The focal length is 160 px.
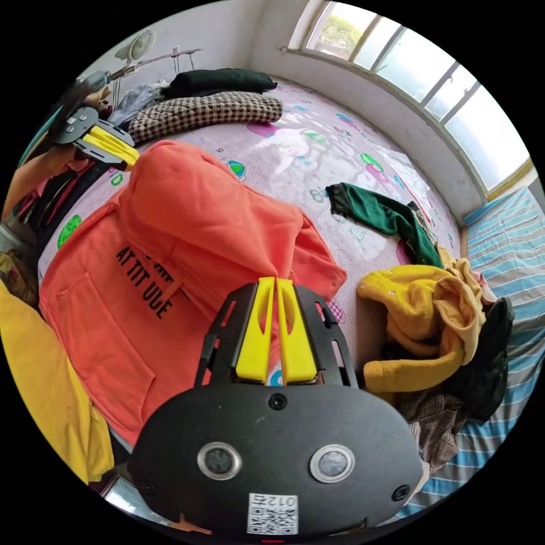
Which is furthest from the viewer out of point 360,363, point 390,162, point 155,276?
point 390,162

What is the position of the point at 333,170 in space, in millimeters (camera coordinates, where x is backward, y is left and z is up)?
(-468, -215, 379)

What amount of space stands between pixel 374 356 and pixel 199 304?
1.397 ft

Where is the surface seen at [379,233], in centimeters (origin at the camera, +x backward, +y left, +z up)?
(-43.6, -34.4, 14.3)

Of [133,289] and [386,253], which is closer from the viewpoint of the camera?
[133,289]

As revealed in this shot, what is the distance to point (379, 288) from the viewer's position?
30.7 centimetres

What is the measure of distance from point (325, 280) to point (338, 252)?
12.4 cm

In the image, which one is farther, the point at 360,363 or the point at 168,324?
the point at 360,363

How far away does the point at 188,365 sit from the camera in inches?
9.08

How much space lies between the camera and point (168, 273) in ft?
0.84

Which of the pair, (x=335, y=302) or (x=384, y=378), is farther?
(x=335, y=302)

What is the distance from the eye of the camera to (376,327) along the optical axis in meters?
0.35

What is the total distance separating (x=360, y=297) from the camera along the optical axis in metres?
0.36

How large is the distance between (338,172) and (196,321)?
2.049 ft

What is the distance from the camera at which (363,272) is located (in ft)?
1.25

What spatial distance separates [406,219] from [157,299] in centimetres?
77.0

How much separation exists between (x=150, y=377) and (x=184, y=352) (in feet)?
0.29

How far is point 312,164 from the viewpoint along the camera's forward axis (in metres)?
0.45

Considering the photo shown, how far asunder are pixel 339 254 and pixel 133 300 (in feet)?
1.53

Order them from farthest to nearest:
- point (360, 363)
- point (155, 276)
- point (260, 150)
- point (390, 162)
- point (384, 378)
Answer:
point (390, 162) → point (260, 150) → point (360, 363) → point (155, 276) → point (384, 378)

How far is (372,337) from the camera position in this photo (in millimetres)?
341

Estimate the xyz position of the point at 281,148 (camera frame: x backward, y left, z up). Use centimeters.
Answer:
(-44.1, -3.0, 44.2)

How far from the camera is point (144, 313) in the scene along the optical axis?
9.22 inches
